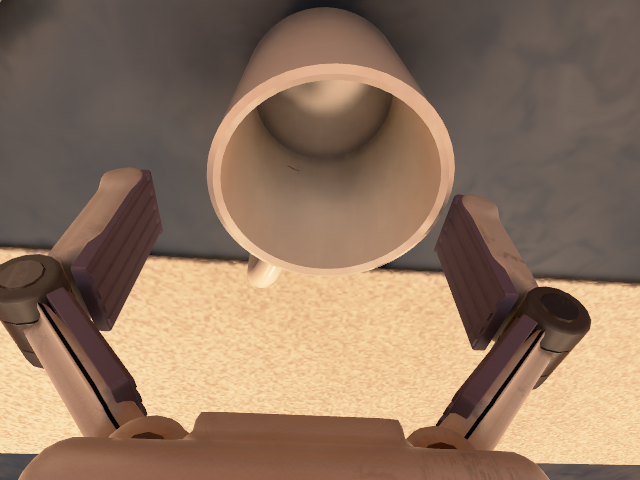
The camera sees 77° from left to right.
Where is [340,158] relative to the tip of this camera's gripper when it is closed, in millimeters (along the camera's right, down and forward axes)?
(16, -32, 68)

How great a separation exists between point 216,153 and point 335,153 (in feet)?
0.326

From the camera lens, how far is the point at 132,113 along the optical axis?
0.195m

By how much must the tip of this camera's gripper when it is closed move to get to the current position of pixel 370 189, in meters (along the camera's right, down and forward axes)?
(0.027, -0.012, 0.038)

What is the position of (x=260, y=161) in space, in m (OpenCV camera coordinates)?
(-0.026, -0.034, 0.173)

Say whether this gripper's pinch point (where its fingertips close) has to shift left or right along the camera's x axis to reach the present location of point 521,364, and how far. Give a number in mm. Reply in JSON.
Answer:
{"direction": "right", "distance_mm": 47}

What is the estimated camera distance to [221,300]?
0.905ft

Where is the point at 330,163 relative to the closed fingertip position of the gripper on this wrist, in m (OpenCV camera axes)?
(0.011, -0.029, 0.066)

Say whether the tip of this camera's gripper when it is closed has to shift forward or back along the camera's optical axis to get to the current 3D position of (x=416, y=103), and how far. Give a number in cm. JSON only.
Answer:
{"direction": "back", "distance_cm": 3.0}

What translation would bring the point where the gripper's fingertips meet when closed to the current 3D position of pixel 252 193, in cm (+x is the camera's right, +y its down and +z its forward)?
(-2.1, -0.8, 1.8)

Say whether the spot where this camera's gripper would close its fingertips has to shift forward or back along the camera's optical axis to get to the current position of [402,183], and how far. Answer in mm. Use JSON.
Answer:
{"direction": "forward", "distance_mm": 21}

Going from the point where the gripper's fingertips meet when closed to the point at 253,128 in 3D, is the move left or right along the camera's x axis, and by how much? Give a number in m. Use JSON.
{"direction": "left", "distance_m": 0.024}

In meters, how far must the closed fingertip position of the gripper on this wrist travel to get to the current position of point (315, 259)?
0.023

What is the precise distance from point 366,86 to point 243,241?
9.7 cm

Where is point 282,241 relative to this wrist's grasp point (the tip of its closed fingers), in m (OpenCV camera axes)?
(-0.009, 0.010, 0.015)

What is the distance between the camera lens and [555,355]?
0.095 meters

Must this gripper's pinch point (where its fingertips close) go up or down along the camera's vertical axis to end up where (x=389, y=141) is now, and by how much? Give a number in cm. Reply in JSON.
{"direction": "up", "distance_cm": 3.5}

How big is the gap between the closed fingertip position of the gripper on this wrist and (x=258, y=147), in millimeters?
56

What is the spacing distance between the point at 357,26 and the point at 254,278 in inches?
4.07

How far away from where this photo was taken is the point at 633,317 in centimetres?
29.7
